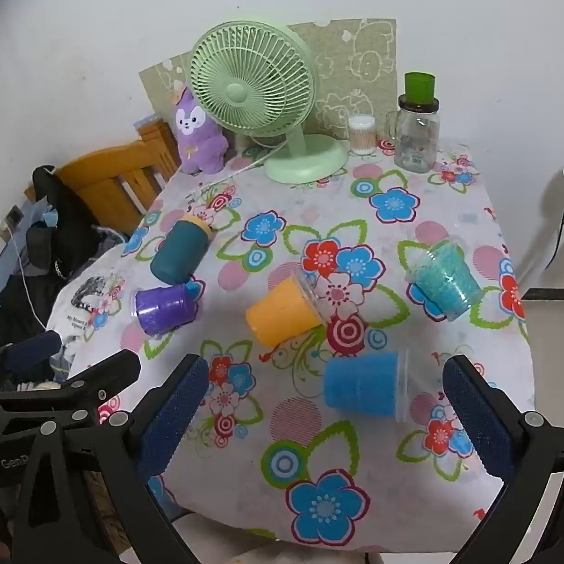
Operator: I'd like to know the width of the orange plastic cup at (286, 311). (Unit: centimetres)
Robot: about 5.9 cm
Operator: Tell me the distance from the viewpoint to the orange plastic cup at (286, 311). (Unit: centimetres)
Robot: about 31.1 cm
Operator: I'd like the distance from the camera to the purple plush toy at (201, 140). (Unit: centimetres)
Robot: about 54.4 cm
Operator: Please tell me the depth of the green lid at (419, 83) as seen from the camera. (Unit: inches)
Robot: about 14.7 in
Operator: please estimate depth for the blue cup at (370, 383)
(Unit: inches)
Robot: about 9.7 in
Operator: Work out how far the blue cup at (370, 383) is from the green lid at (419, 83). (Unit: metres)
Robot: about 0.444 m
